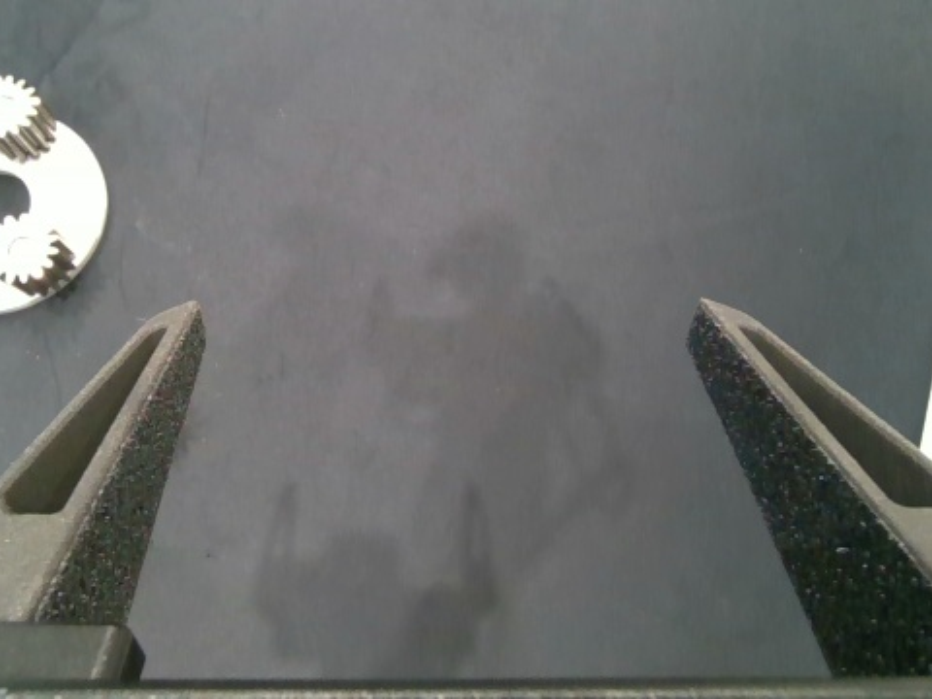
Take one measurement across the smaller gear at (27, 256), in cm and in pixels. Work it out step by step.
Physical span ≈ 3.8 cm
Edges: (12, 284), (45, 227)
Span in pixels = √((45 − 12)² + (284 − 227)²) = 66 px
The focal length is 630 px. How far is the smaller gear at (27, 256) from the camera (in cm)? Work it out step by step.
Depth = focal length × physical span / span in pixels = 630 × 3.8 / 66 = 36.3 cm
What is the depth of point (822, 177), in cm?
43.7
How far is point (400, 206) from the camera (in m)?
0.413
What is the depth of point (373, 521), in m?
0.363
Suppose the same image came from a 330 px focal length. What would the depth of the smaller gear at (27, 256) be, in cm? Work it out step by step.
Depth = focal length × physical span / span in pixels = 330 × 3.8 / 66 = 19.0 cm
